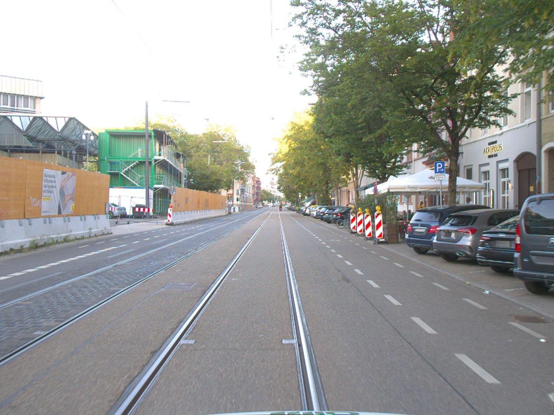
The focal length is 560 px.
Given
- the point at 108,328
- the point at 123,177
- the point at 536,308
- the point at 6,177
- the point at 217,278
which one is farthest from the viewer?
the point at 123,177

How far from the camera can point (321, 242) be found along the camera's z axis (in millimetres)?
22937

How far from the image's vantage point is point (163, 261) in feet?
50.5

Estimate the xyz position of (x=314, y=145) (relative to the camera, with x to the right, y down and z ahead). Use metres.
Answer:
(3.83, -5.99, 56.43)

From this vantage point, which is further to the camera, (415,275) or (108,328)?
(415,275)

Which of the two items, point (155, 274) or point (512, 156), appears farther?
point (512, 156)

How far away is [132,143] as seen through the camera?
60.3 m

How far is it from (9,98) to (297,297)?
68.7 metres

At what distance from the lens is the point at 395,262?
15832 mm

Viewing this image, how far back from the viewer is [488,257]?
1264 centimetres

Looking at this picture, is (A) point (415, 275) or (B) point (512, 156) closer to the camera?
(A) point (415, 275)

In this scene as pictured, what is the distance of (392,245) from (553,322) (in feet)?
45.4

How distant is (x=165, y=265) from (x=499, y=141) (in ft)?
63.0

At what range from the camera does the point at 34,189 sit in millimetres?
20681

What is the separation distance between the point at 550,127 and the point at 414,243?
345 inches

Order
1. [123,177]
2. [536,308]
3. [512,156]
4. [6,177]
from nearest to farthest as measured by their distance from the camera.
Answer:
[536,308], [6,177], [512,156], [123,177]

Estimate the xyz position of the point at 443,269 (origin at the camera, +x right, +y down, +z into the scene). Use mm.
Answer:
(4225, 1503, 14112)

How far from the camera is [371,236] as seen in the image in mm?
26232

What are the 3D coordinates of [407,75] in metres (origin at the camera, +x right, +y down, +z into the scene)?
(4.40, -4.25, 18.79)

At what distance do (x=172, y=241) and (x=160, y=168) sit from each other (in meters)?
41.7

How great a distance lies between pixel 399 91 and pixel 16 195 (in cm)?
1374

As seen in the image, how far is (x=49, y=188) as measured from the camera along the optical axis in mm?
21935

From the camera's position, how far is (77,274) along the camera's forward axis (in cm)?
1269
